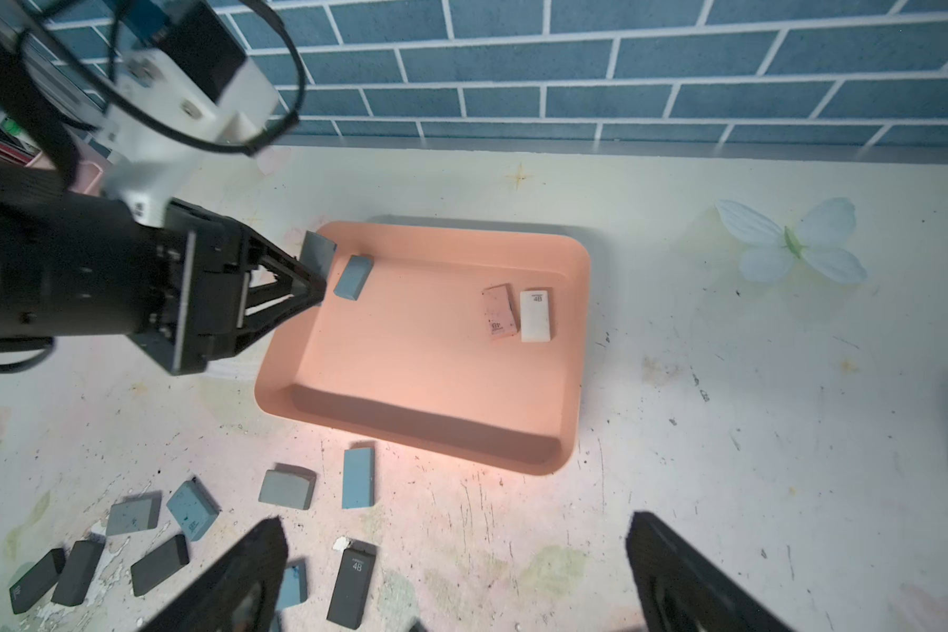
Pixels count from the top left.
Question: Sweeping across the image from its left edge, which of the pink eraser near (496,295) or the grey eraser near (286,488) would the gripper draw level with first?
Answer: the grey eraser

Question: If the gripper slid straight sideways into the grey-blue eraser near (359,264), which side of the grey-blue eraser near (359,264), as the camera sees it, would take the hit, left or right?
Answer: right

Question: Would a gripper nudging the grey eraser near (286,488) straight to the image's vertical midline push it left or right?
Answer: right

